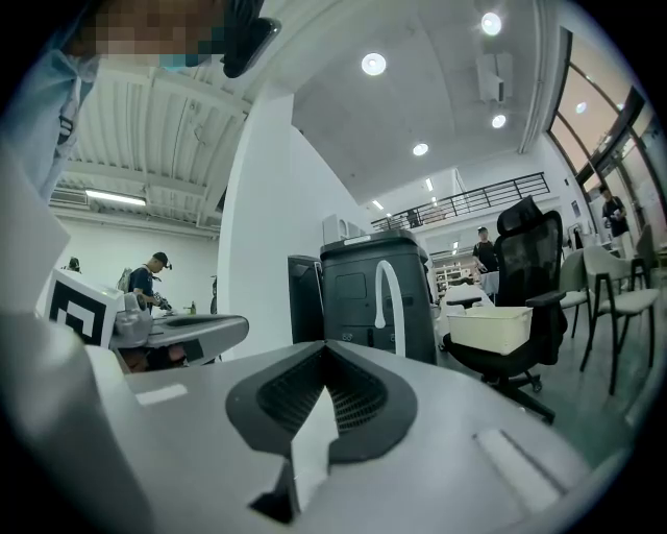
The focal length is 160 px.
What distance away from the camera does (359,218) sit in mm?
3186

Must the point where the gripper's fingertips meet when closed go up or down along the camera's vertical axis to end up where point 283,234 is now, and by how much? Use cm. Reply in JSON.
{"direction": "up", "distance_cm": 17.9}

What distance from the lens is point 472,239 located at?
158.59 inches

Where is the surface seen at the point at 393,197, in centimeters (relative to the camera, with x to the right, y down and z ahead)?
(241.3, -258.4, 564.3)

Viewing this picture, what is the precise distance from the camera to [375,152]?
13.841 feet

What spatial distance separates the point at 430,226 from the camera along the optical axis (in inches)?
178.60

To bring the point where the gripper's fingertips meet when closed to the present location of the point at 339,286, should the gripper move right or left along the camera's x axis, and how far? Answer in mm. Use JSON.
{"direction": "right", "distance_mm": 46}

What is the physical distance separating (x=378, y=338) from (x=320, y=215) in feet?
6.466

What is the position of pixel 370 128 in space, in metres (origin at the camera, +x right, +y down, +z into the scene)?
(1.066, -3.684, 3.456)

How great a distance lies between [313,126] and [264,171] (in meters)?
4.391

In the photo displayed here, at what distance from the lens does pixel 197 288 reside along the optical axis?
113.34 inches

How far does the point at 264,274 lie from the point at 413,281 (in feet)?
1.999

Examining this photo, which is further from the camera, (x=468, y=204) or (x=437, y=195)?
(x=437, y=195)

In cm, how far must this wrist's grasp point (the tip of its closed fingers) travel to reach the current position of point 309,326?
95.7

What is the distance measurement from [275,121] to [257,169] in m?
0.428

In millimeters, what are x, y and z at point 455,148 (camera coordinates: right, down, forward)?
(3843, -3562, 3447)

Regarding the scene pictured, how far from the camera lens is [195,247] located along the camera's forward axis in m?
2.991

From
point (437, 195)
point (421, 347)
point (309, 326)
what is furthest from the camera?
point (437, 195)

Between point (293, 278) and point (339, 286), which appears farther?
point (293, 278)

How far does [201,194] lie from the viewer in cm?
202.0

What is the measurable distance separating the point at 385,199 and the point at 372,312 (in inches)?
246.60

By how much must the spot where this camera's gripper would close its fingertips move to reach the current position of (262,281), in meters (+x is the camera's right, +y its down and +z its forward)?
(-0.240, 0.008, 0.429)

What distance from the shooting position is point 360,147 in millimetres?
4099

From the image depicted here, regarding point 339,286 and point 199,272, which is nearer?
point 339,286

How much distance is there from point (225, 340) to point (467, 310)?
1.049m

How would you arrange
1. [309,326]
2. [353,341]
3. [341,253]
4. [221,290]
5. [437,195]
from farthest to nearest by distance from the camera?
[437,195]
[309,326]
[341,253]
[353,341]
[221,290]

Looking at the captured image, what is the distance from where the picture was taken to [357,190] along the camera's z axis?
5865mm
